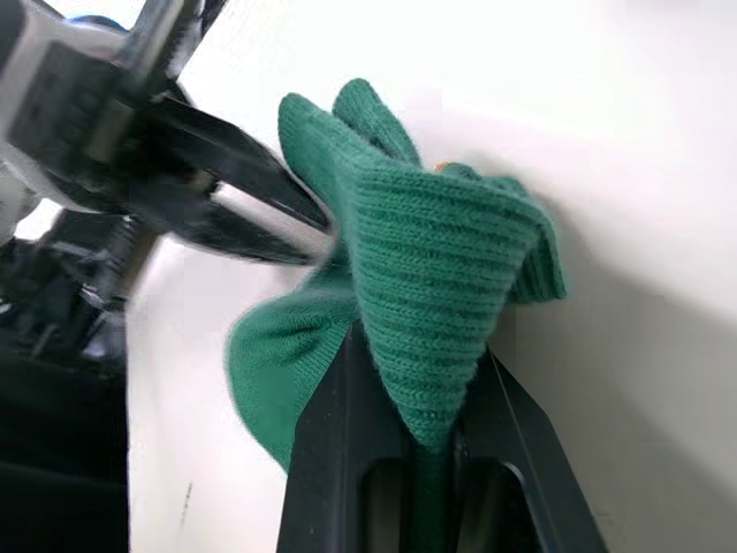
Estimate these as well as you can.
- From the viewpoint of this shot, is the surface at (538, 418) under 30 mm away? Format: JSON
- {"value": false}
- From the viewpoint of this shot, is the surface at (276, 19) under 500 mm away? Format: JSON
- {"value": true}
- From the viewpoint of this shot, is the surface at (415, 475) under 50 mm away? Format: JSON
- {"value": false}
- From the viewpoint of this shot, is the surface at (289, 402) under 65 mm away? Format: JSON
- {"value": false}
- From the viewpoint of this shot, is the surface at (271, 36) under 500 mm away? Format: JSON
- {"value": true}
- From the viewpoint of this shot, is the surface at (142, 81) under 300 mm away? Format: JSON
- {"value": true}
